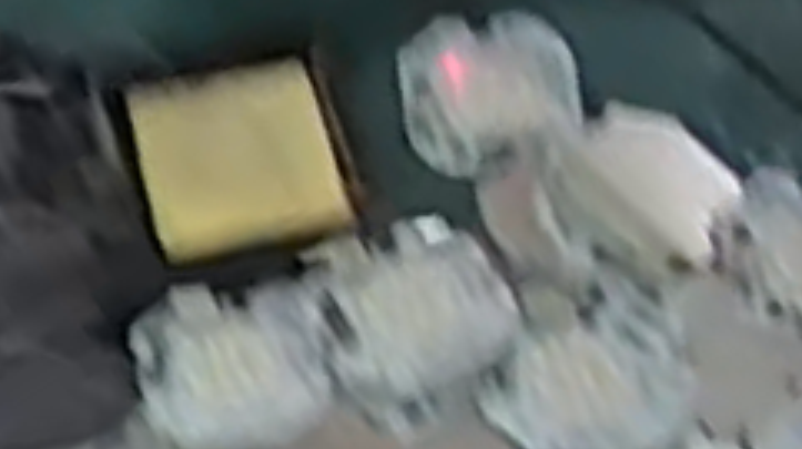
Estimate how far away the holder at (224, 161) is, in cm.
50.4
